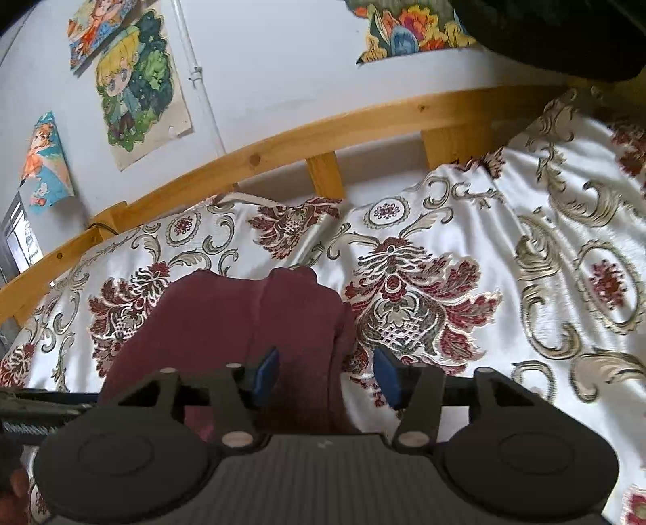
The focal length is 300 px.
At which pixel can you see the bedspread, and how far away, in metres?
[504, 283], 0.218 metres

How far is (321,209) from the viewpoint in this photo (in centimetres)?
42.9

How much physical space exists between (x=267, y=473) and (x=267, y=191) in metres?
0.51

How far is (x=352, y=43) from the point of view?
15.60 inches

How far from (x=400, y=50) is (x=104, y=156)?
0.72 metres

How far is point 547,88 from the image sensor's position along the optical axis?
12.05 inches

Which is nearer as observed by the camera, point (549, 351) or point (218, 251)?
point (549, 351)

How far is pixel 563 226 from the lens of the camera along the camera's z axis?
0.21 metres

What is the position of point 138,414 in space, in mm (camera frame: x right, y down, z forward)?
(-46, 33, 58)

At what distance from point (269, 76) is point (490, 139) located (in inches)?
15.65

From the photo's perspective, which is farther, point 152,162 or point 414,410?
point 152,162

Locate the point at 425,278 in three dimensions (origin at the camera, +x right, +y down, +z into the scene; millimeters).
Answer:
(88, -2, 255)

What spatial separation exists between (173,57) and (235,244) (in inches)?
17.69

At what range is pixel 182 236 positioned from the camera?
1.469 ft

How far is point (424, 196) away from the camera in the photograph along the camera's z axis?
1.219 ft

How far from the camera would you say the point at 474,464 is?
0.04 metres

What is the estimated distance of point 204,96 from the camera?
0.48 meters

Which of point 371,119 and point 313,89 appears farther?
point 313,89
